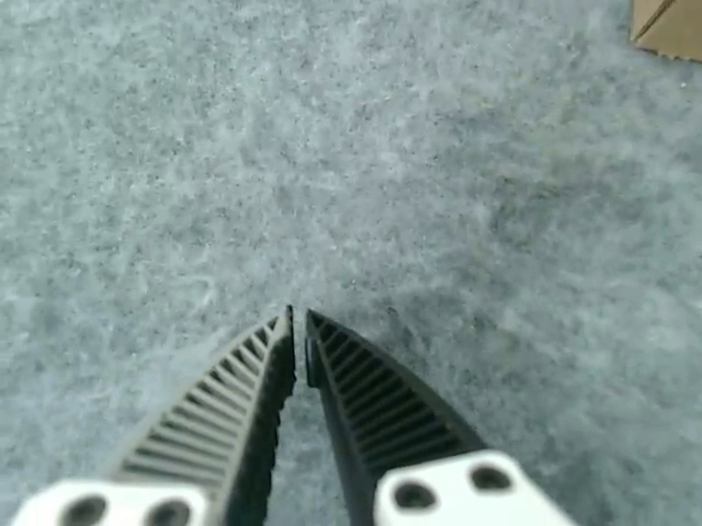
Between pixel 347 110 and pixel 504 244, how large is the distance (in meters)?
0.06

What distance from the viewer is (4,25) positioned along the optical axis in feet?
0.57

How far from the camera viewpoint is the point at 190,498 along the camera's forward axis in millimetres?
71

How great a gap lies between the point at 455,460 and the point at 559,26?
145mm

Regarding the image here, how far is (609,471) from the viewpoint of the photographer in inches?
5.29

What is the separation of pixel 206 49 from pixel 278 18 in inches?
1.03

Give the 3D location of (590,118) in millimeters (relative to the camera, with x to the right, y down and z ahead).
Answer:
(74, -45, 153)

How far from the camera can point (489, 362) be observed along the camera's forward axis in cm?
14.1

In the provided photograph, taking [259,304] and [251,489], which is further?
[259,304]

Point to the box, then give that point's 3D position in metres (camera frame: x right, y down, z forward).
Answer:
(671,27), at (0.094, -0.069, 0.144)

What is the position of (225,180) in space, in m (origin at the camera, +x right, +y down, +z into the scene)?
(-0.038, -0.027, 0.154)

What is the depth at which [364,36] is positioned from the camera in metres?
0.16

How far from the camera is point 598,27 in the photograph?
15.9 cm

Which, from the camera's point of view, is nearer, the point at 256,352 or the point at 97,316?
the point at 256,352

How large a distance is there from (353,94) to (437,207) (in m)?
0.04

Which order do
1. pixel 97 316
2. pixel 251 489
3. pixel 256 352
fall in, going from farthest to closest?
pixel 97 316, pixel 256 352, pixel 251 489

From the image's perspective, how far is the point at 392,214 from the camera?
0.15 m

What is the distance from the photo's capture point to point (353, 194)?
0.498 feet
